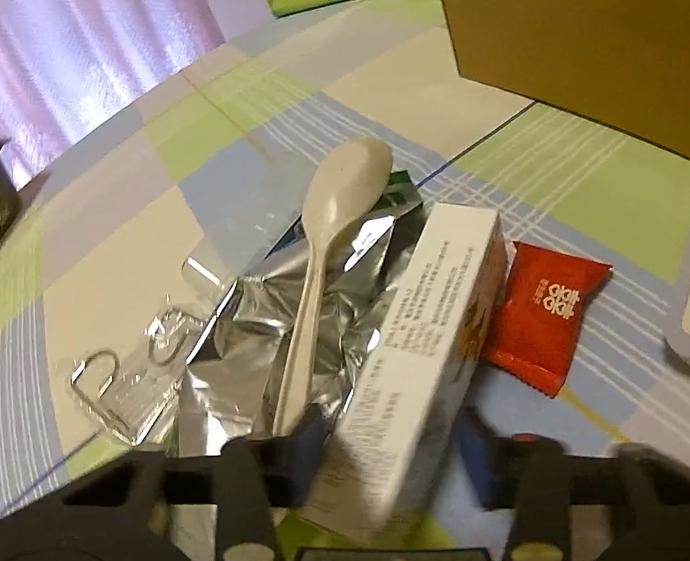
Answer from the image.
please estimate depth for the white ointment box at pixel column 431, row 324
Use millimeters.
158 millimeters.
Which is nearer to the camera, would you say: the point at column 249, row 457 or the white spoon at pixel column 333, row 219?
The point at column 249, row 457.
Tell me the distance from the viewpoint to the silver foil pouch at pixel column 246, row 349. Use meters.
0.183 meters.
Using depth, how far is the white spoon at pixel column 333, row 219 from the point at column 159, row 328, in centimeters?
11.1 centimeters.
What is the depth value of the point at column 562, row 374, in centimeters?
17.5 centimeters.
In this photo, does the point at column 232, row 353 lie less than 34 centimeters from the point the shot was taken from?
Yes.
